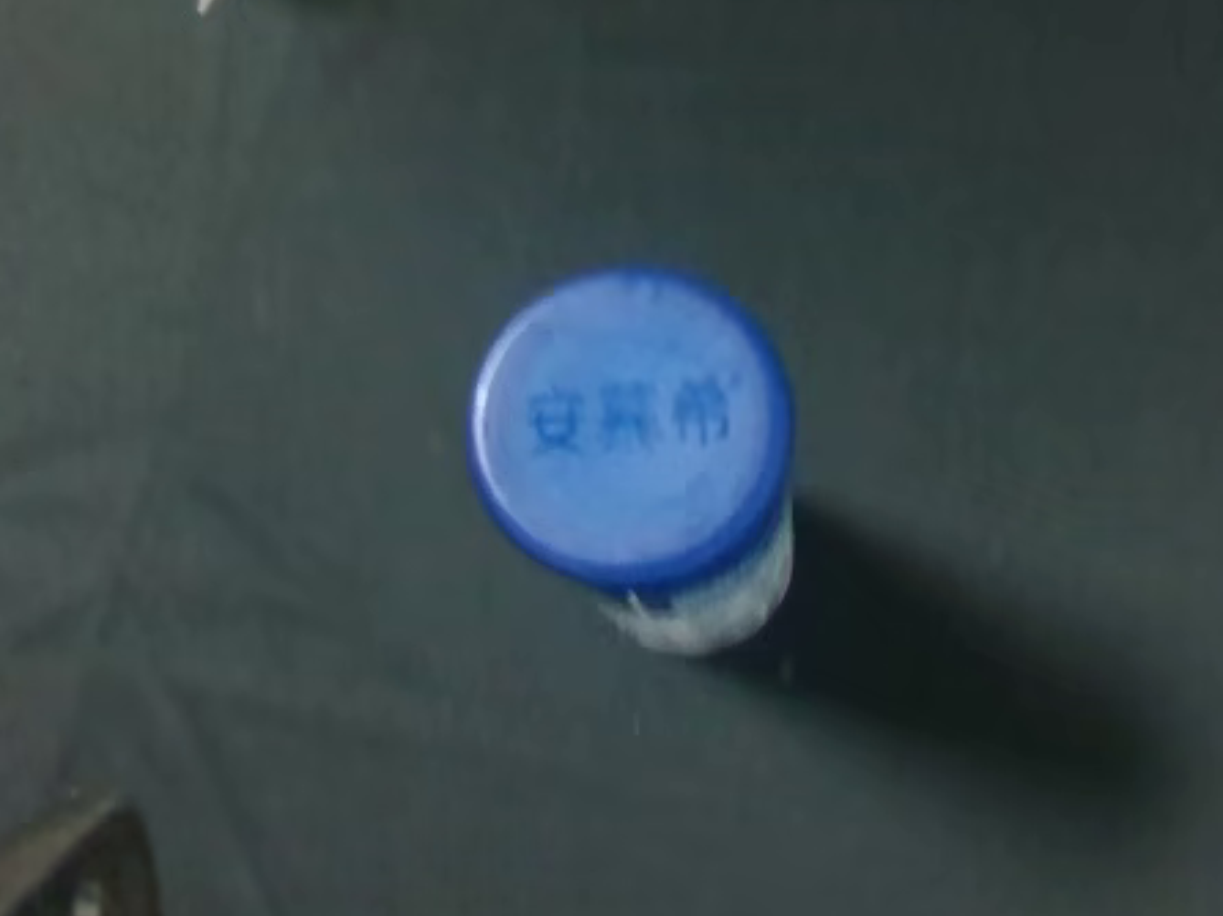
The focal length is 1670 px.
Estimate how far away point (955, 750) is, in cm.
41.8
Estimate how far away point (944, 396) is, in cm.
43.5
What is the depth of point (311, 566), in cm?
43.1
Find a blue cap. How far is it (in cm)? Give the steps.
Position in the image: (629, 434)
Edges: (630, 270), (630, 591)
Span in the image = 591 - 270 = 321 px
Physical span ~ 4.9 cm
Depth = focal length * physical span / span in the image = 1670 * 4.9 / 321 = 25.5 cm
